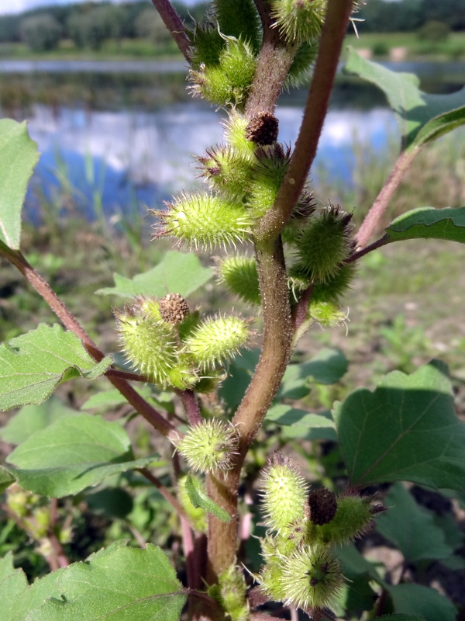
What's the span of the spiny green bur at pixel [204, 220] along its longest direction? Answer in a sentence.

I make the spiny green bur at pixel [204, 220] about 0.023m.

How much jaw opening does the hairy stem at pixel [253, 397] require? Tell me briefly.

0.007m

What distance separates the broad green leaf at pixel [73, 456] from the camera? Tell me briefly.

Estimated at 0.228m.

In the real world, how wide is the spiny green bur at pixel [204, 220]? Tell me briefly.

Best guess: 0.012m.

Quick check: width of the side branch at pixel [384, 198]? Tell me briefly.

roughly 0.003m

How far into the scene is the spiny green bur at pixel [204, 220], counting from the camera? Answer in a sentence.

I'd estimate 0.169m.

